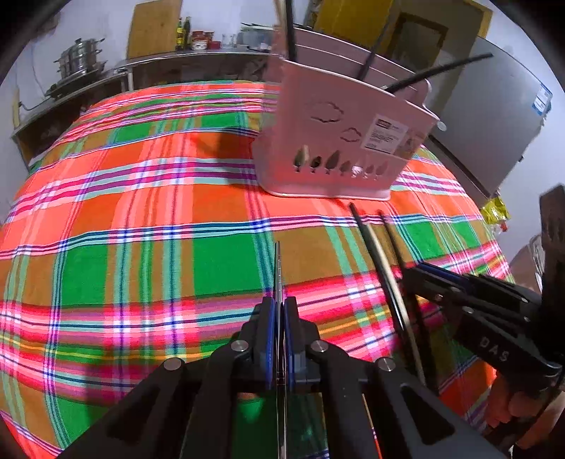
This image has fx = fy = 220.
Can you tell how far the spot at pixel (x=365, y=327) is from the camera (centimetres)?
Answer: Roughly 13.0 centimetres.
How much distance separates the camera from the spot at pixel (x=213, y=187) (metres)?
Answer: Roughly 0.167 metres.
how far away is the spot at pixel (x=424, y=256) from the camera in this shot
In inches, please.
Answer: Roughly 7.0 inches.
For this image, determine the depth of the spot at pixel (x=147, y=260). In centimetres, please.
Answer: Roughly 12.3 centimetres.
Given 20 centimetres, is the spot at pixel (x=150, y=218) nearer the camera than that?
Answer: Yes.
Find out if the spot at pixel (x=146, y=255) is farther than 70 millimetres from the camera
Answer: Yes.
